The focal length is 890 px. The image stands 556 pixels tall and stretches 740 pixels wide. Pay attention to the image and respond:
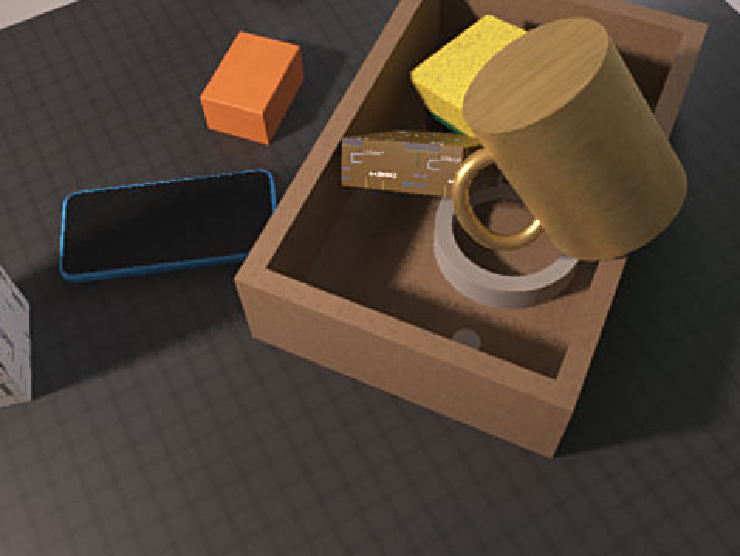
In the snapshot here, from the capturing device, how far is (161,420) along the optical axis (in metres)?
0.547

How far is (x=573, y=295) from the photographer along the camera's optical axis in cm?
57.9

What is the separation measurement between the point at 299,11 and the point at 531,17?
0.194 m

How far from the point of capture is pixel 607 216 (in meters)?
0.481

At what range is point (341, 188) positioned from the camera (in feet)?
1.950

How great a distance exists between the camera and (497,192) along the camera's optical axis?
611mm

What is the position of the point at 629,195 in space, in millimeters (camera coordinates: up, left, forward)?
(44, -138, 475)

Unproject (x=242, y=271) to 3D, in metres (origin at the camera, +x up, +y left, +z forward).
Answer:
(0.004, 0.073, 0.510)

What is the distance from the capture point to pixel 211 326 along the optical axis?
57.8cm

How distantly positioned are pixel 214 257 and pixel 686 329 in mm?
309

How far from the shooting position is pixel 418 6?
61.5 centimetres

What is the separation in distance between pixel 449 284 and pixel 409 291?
2.7 centimetres

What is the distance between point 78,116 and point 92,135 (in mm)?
23

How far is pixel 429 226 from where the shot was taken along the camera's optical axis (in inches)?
23.93

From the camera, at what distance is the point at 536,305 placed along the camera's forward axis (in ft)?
1.888

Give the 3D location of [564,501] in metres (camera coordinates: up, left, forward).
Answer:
(-0.128, -0.111, 0.516)

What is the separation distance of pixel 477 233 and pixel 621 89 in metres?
0.115
